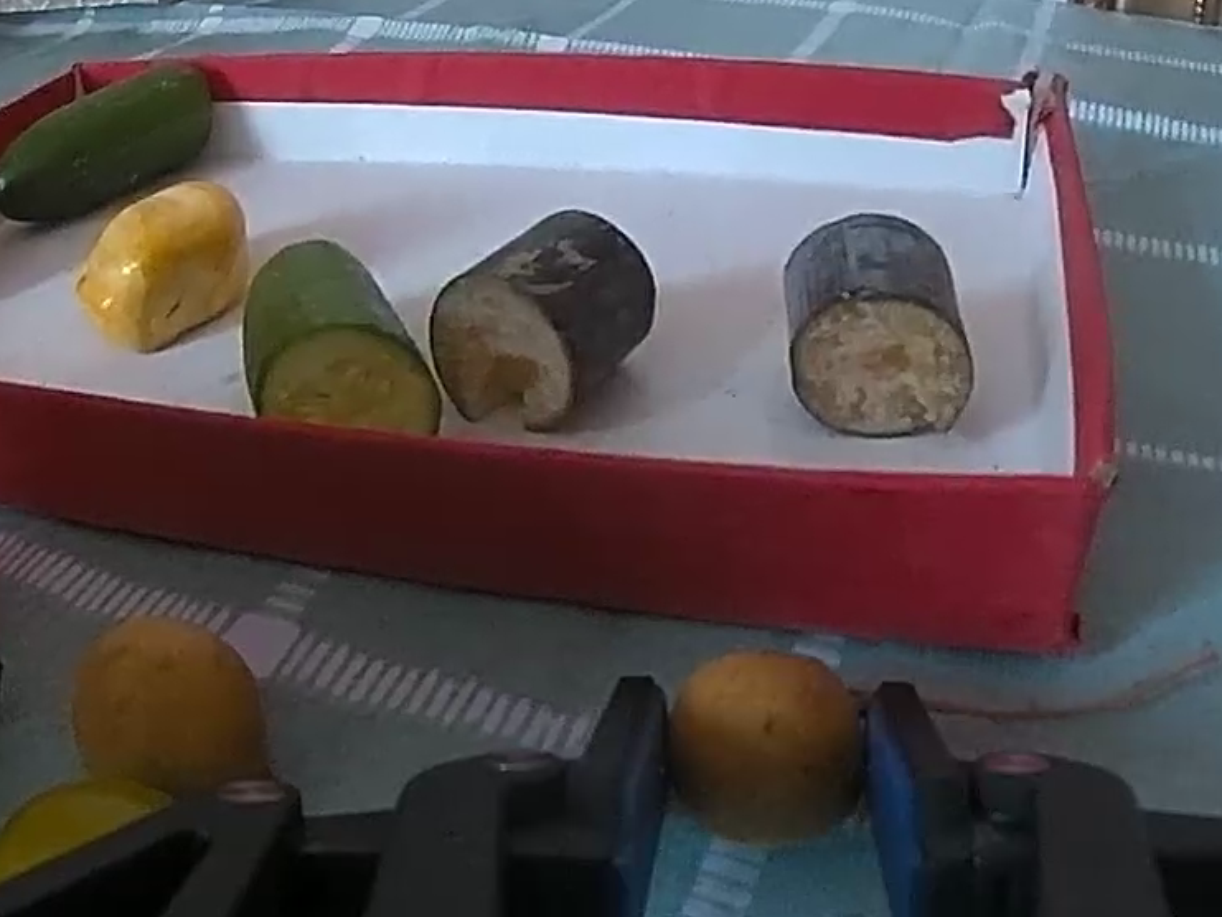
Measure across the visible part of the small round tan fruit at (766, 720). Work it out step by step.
Physical span: about 2.2 cm
Edge pixels: (766, 650), (766, 845)
Span in pixels = 845 - 650 = 195 px
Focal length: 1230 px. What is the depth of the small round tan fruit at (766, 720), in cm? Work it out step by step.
Depth = focal length * physical span / span in pixels = 1230 * 2.2 / 195 = 13.9 cm
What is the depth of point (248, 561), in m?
0.209
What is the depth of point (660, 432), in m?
0.243
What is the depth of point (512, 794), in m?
0.092
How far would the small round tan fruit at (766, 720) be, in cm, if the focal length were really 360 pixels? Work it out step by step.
Depth = focal length * physical span / span in pixels = 360 * 2.2 / 195 = 4.1 cm
